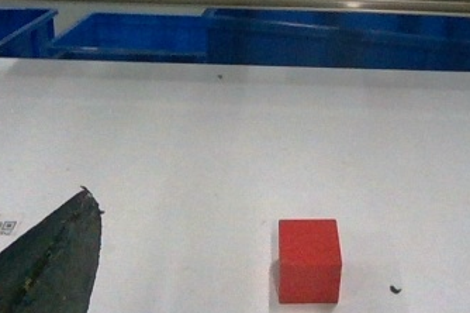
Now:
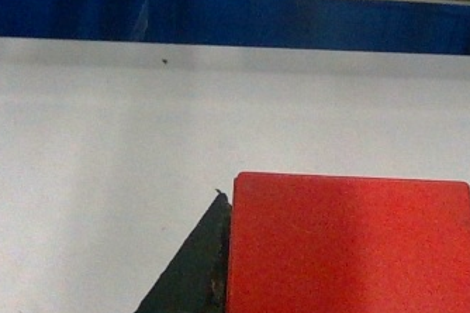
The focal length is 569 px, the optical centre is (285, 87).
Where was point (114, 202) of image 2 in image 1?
[175, 175]
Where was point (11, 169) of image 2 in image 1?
[92, 152]
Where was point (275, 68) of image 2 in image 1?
[315, 82]
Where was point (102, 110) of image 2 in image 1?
[166, 111]
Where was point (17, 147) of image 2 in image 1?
[96, 136]
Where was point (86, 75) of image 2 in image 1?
[154, 87]
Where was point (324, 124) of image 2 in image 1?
[357, 123]
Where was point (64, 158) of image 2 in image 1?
[134, 144]
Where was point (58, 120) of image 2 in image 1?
[130, 118]
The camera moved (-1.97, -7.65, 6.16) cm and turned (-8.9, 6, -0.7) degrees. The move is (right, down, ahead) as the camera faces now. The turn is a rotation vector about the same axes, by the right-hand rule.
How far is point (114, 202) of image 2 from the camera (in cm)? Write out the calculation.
Same point in image 1: (175, 175)
Lens distortion: small
Corrected for the turn = (175, 175) rotated by (8.9, -6, 0.7) degrees = (113, 85)
Parallax in y = 85 - 202 = -117 px
Pixels from centre = 85 - 87 = -2 px
Depth = (focal length · move down - pixels from centre · move ahead) / parallax = (569 · (-7.65) - (-2) · 6.16) / (-117) = (-4352.85 - (-12.32)) / (-117) = -4340.53 / (-117) = 37.1 cm
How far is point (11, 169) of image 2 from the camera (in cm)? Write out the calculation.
Same point in image 1: (92, 152)
Lens distortion: small
Corrected for the turn = (92, 152) rotated by (8.9, -6, 0.7) degrees = (24, 61)
Parallax in y = 61 - 169 = -108 px
Pixels from centre = 61 - 87 = -26 px
Depth = (focal length · move down - pixels from centre · move ahead) / parallax = (569 · (-7.65) - (-26) · 6.16) / (-108) = (-4352.85 - (-160.16)) / (-108) = -4192.69 / (-108) = 38.8 cm
